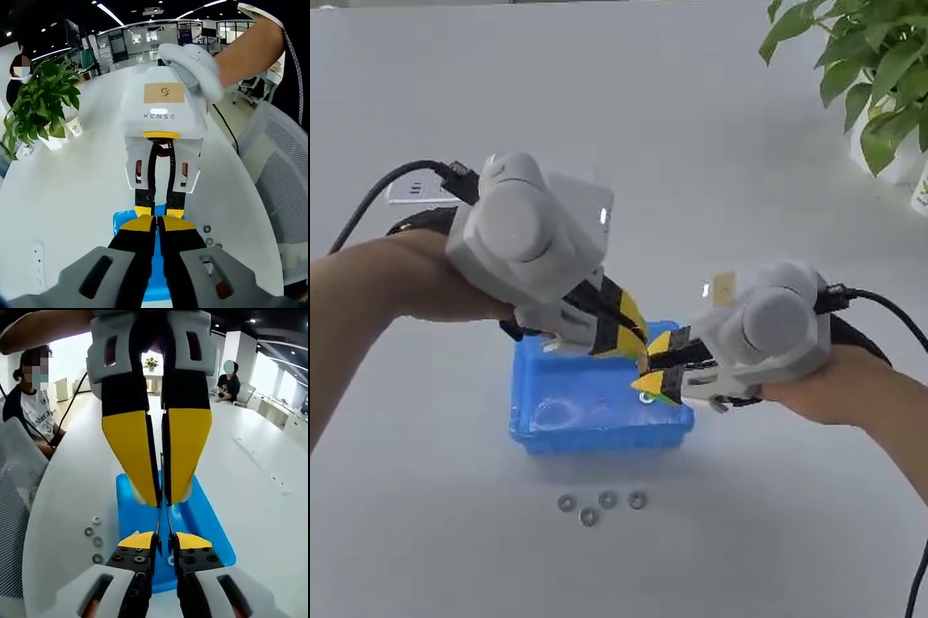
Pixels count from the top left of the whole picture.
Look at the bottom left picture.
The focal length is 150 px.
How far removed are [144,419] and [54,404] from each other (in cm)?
392.2

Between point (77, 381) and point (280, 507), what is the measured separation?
500.6cm

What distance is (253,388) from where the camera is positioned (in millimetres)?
1597

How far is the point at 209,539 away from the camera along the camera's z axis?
170 mm

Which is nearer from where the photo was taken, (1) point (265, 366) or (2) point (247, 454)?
(2) point (247, 454)

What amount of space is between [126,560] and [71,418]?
286.9cm

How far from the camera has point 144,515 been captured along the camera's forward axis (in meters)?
0.218

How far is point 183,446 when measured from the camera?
0.207ft

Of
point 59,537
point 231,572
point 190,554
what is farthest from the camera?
point 59,537

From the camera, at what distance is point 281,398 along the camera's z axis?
104.51 inches

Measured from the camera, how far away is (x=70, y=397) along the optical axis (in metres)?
3.421

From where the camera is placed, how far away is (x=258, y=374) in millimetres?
2759

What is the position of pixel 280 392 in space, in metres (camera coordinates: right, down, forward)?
(3.635, -2.189, 2.619)

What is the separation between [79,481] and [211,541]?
26.0 centimetres

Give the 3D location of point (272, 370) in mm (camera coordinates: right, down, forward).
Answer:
(3399, -2850, 2469)

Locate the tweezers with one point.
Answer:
(158, 523)

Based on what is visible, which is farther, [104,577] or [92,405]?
[92,405]

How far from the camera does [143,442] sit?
6.3 centimetres
